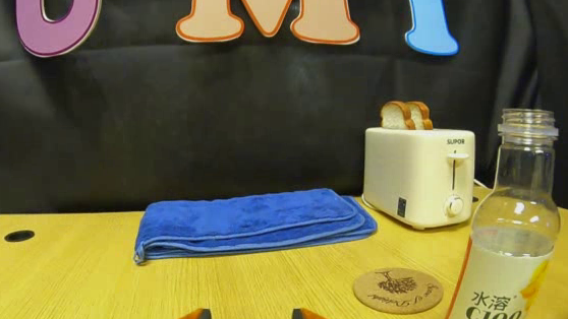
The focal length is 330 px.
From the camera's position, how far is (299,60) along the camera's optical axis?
563 millimetres

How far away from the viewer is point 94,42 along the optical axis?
0.462 meters

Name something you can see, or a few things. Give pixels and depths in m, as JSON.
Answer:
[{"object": "bottle", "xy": [503, 279], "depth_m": 0.140}, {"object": "folded blue towel", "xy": [248, 221], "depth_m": 0.458}, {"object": "round coaster", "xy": [398, 291], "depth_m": 0.270}, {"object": "wooden table", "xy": [9, 300], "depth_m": 0.212}, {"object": "white toaster", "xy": [419, 176], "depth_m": 0.434}]

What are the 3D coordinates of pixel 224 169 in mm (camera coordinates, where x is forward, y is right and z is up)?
(581, -107, -20)

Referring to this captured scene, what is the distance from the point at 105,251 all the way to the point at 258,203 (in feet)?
0.862

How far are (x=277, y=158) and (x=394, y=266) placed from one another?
32.7 centimetres

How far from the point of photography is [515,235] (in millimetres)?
141

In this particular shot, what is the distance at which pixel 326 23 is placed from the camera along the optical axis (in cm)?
55.6

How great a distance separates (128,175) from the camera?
21.28 inches

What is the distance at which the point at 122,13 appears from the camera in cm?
46.0

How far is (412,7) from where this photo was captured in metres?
0.595

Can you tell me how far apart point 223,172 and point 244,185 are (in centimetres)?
4.9

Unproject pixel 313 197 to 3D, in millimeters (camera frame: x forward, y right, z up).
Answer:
(556, 51, -74)

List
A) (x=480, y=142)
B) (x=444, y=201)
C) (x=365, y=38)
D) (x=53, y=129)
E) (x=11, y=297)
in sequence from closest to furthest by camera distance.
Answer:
(x=11, y=297), (x=444, y=201), (x=53, y=129), (x=365, y=38), (x=480, y=142)

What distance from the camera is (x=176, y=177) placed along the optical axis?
22.22 inches

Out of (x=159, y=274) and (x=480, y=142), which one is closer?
(x=159, y=274)

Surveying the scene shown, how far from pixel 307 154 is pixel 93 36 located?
464 millimetres

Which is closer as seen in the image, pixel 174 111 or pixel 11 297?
pixel 11 297
